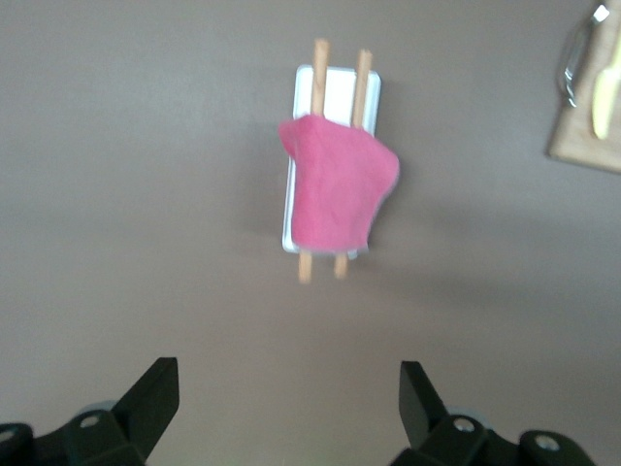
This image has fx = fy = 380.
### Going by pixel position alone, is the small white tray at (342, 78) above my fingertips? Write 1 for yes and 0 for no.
1.

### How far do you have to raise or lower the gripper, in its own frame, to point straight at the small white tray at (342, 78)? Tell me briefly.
Shift 237 mm up.

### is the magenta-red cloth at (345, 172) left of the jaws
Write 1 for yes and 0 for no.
0

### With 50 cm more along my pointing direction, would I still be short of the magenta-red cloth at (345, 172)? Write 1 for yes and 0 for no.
0

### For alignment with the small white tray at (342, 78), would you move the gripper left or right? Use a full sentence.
Horizontally, the small white tray at (342, 78) is offset from the gripper to the right.

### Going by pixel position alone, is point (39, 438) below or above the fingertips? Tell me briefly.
In the photo, point (39, 438) is below the fingertips.

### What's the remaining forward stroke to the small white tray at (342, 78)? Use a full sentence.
The remaining forward travel before the fingers are even with the small white tray at (342, 78) is 338 mm.

